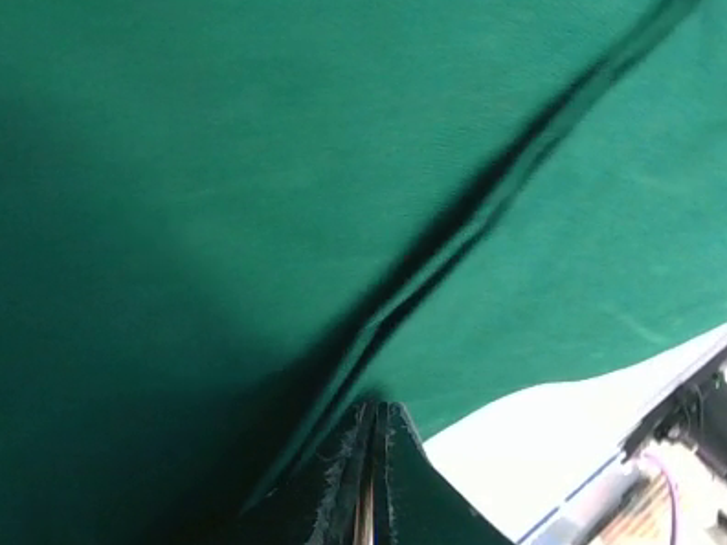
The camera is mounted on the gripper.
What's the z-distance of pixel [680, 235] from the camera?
18.6cm

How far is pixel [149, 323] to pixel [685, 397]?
60.7cm

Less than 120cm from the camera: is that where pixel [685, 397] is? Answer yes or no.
yes

